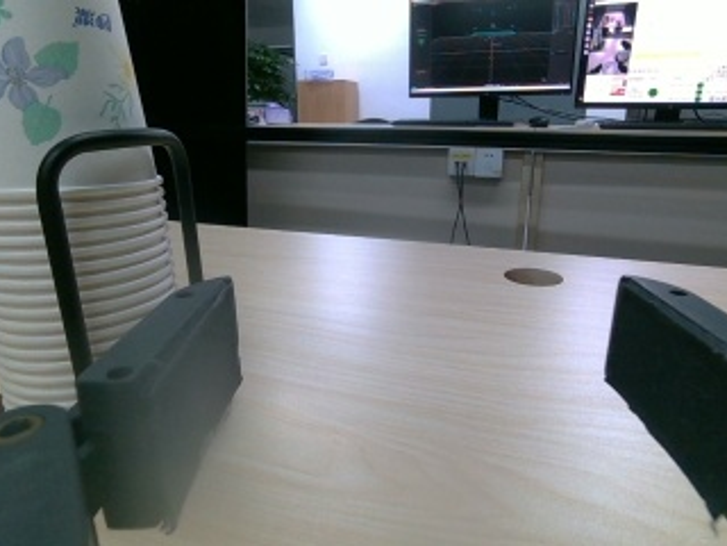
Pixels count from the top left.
[INFO] depth to the spot at pixel 400,437: 0.22 m.
[INFO] depth to the spot at pixel 609,167: 1.40 m.
[INFO] depth to the spot at pixel 382,319: 0.34 m.
[INFO] depth to the spot at pixel 312,378: 0.27 m.
[INFO] depth to the spot at pixel 562,98: 1.82 m.
[INFO] depth to the spot at pixel 573,196: 1.47 m.
